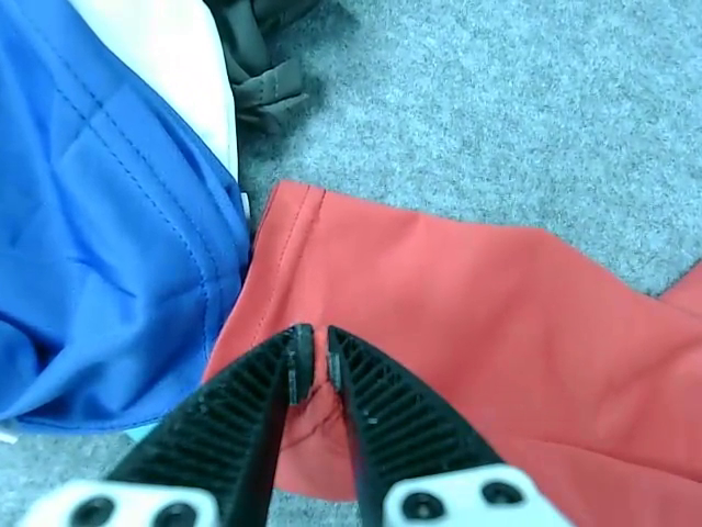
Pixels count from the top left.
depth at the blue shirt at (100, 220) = 15 centimeters.
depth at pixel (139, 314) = 15 centimeters.
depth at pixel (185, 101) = 17 centimeters.
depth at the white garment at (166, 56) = 16 centimeters.
